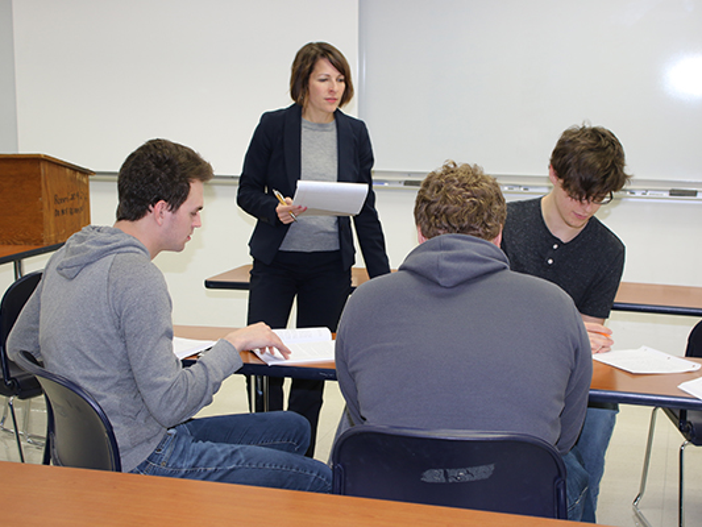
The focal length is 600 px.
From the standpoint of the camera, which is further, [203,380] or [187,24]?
[187,24]

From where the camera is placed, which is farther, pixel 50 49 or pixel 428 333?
pixel 50 49

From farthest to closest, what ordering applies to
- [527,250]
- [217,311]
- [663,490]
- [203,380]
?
[217,311] → [663,490] → [527,250] → [203,380]

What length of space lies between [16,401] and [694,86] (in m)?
4.05

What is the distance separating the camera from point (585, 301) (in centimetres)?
193

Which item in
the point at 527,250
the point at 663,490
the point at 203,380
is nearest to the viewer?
the point at 203,380

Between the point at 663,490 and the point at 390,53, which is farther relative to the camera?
the point at 390,53

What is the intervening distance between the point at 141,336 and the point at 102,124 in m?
3.35

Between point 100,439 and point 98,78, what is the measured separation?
3533mm

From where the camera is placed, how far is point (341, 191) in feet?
6.54

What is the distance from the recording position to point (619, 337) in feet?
11.7

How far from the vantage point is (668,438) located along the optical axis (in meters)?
2.91

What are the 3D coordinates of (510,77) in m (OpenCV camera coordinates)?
(0.93, -1.09, 3.45)

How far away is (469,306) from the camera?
1.00 meters

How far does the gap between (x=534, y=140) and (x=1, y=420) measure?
122 inches

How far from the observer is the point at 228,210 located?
405 centimetres

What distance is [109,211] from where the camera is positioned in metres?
4.26

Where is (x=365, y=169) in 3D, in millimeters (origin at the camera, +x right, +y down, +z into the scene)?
(60, -386, 2437)

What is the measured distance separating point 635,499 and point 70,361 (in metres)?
1.99

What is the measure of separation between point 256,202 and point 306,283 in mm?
367

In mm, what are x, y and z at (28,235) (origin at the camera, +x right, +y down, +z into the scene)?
(-1467, -129, 2742)

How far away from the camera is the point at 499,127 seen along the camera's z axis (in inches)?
138

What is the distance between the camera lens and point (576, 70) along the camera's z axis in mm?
3349
